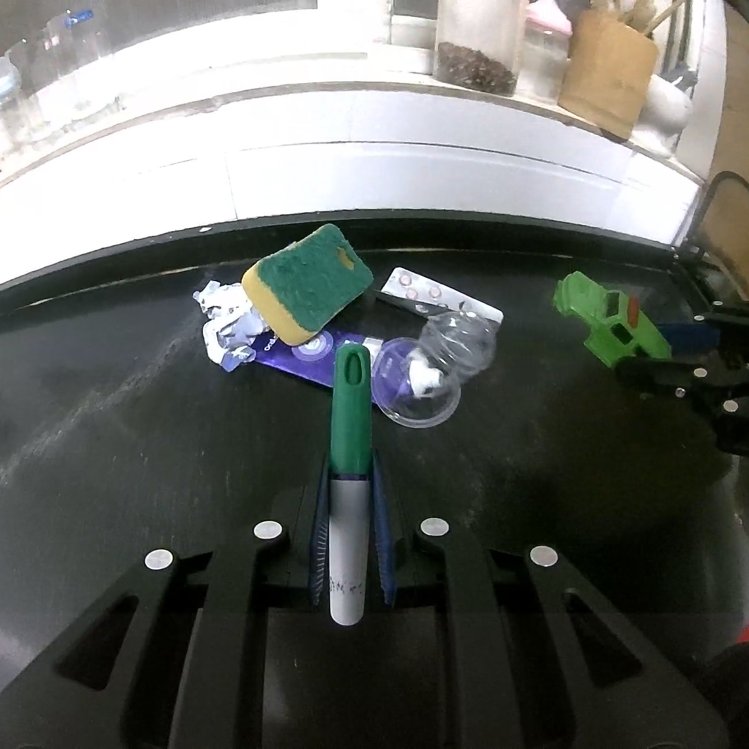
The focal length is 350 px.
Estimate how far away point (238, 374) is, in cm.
26.2
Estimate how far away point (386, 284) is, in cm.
31.1
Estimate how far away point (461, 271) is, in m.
0.335
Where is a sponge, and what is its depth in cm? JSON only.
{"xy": [298, 287], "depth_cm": 23.8}
